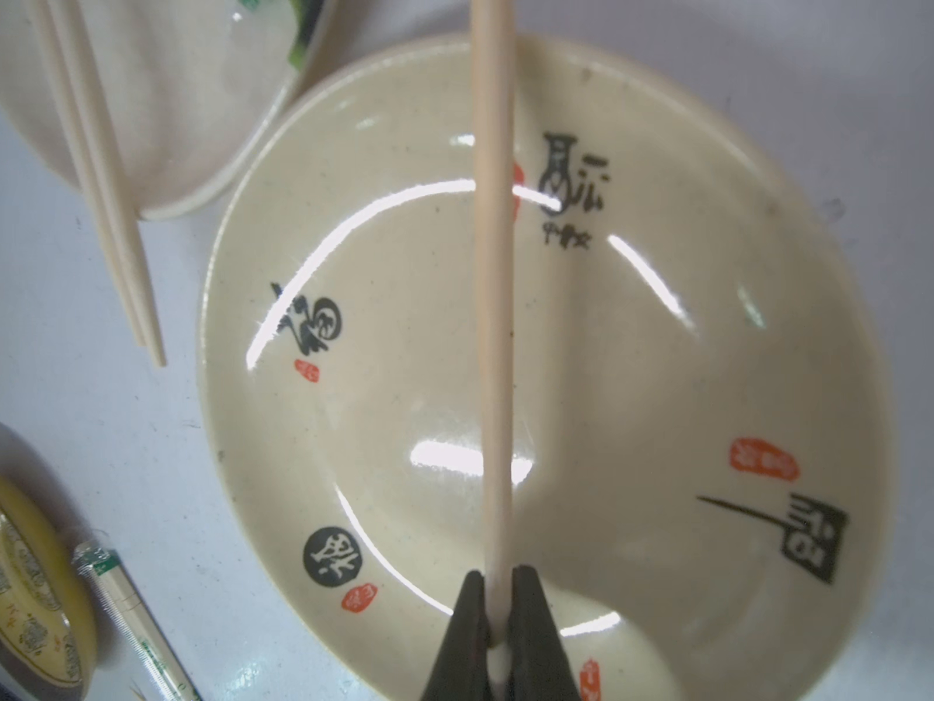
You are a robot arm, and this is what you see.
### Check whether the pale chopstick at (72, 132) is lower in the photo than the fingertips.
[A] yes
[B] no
B

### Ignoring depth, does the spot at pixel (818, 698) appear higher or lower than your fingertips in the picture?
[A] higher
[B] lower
B

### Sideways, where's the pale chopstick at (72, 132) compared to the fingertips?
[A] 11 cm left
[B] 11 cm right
A

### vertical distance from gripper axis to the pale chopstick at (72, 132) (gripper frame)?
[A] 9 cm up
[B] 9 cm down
A

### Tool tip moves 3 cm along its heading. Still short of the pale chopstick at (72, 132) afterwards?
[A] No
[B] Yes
B

